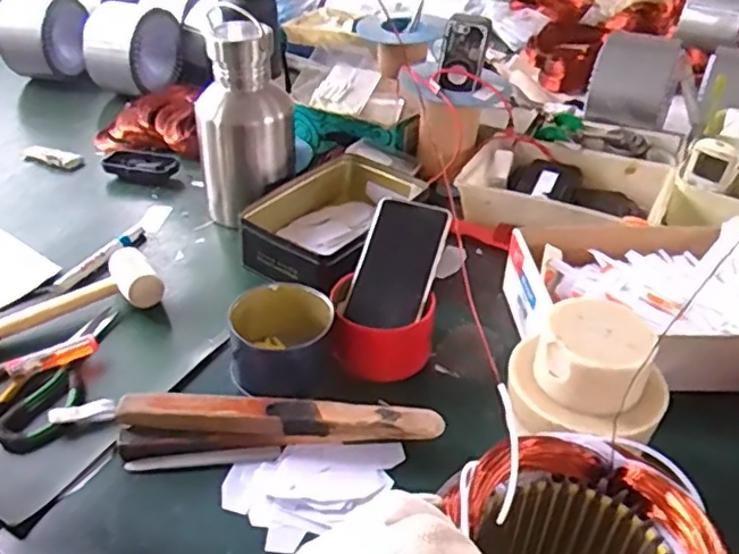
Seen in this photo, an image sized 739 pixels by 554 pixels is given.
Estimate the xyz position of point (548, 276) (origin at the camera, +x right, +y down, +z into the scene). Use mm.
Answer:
(193, -1, 739)

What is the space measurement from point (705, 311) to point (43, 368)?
658 mm

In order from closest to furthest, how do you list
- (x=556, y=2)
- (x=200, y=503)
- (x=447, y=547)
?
1. (x=447, y=547)
2. (x=200, y=503)
3. (x=556, y=2)

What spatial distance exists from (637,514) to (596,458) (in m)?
0.04

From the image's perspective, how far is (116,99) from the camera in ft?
4.03

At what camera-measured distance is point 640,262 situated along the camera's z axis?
0.75m

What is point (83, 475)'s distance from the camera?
0.56m

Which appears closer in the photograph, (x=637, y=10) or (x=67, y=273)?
(x=67, y=273)

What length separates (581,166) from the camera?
0.95m

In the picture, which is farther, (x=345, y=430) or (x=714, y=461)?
(x=714, y=461)

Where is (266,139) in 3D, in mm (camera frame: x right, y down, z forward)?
(-129, -171, 829)

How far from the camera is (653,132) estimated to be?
1.02m

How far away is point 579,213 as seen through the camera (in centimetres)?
82.8

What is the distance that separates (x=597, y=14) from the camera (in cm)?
154.1

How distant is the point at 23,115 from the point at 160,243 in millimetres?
606

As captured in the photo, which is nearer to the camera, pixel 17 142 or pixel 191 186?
pixel 191 186

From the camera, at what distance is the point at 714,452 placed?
0.66 m

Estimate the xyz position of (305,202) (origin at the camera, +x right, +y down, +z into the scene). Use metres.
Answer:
(-0.084, -0.098, 0.880)

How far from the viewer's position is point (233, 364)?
65.3 cm

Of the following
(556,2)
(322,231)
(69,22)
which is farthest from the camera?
(556,2)

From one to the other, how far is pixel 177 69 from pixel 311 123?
371 millimetres

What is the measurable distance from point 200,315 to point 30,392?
0.19m

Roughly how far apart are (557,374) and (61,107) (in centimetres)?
109.5
